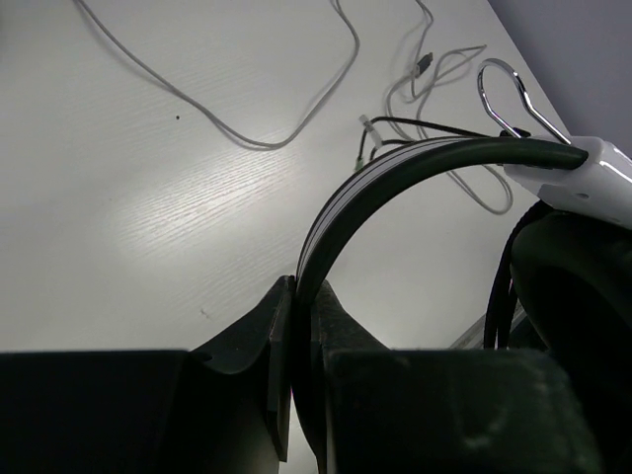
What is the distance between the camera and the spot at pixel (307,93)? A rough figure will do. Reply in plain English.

The camera is 19 inches from the spot at pixel (307,93).

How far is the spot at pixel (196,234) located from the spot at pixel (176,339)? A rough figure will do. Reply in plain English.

My estimate is 4 inches.

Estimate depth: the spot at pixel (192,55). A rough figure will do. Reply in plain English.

I'd estimate 17 inches.

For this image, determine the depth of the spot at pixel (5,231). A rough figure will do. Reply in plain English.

Close to 13 inches.

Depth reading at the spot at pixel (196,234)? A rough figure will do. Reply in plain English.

It's about 15 inches away.

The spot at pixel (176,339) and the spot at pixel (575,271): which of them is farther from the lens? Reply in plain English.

the spot at pixel (176,339)

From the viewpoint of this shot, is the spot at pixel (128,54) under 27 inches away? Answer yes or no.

Yes

